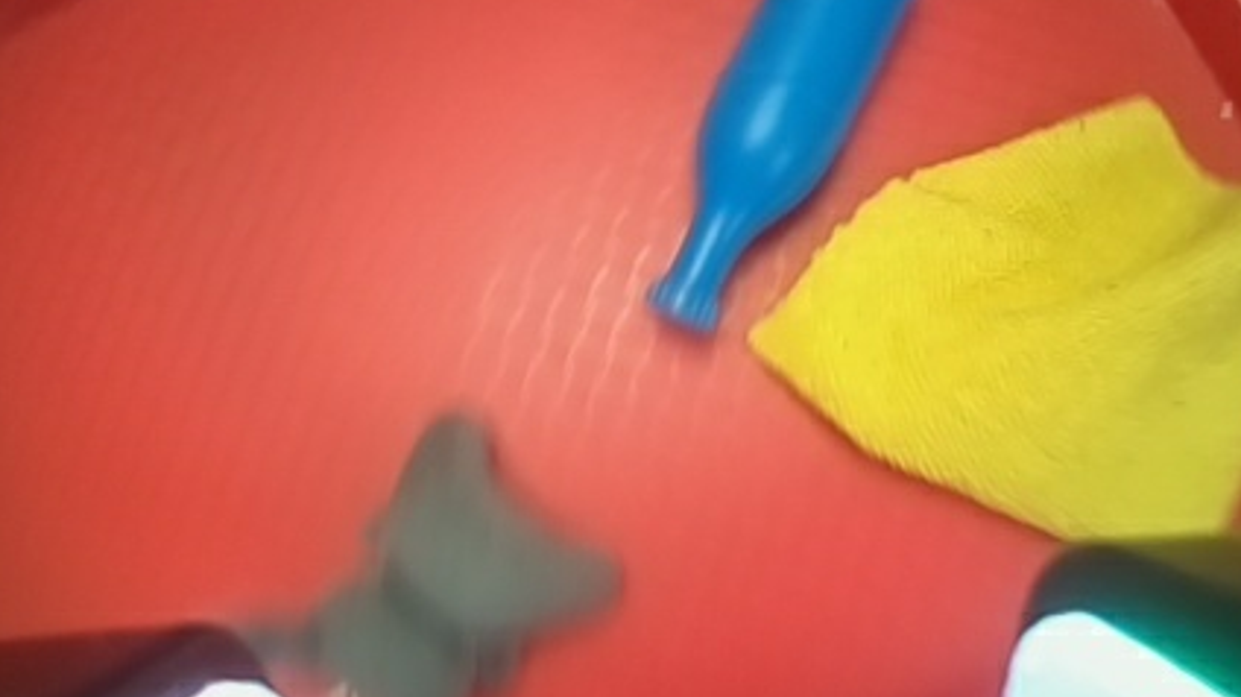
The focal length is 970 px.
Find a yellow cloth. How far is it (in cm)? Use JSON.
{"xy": [1069, 349], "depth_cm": 20.7}
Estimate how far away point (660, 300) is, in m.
0.232
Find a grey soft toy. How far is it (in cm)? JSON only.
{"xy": [452, 595], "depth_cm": 21.4}
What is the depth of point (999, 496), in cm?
22.2
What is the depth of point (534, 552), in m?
0.224
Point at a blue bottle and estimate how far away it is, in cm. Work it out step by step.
Location: (794, 95)
Opposite edges: (723, 80), (846, 141)
Span in the image = sqrt((846 - 723)^2 + (141 - 80)^2) = 137 px
Real span ≈ 3.3 cm
Distance = focal length * real span / span in the image = 970 * 3.3 / 137 = 23.4 cm
